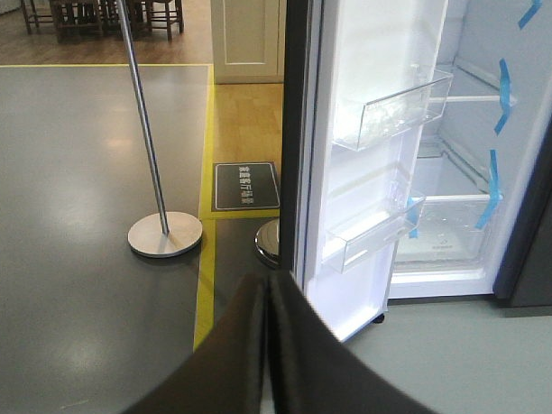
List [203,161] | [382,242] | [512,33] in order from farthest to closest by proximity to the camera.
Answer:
[203,161] > [512,33] > [382,242]

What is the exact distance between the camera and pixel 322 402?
64 millimetres

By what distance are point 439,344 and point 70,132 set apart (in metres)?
2.206

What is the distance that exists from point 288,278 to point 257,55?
344.8 centimetres

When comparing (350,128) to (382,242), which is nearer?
(350,128)

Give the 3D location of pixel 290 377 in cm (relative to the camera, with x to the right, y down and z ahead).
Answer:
(0.2, 2.7, 7.2)

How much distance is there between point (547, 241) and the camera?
121.8 cm

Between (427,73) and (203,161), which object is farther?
(203,161)

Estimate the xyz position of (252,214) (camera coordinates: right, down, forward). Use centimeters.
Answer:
(-9.8, 3.0, 181.1)

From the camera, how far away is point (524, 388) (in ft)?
3.765

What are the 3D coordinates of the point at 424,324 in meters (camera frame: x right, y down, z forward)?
(0.427, 0.338, 1.321)

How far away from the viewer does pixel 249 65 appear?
337.6 centimetres

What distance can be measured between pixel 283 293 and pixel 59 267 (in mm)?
1609

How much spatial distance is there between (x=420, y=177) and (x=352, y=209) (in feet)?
2.110

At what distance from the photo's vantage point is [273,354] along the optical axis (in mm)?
101

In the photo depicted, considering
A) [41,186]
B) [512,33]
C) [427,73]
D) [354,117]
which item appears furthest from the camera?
[41,186]

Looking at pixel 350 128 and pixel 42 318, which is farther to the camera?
pixel 42 318

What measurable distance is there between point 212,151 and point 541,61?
61.92 inches

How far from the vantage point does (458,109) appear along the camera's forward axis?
4.786ft

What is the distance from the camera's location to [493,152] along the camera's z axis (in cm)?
128.6

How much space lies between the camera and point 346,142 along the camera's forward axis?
758 mm

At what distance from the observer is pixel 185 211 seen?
1830mm

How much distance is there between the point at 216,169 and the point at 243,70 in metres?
1.509
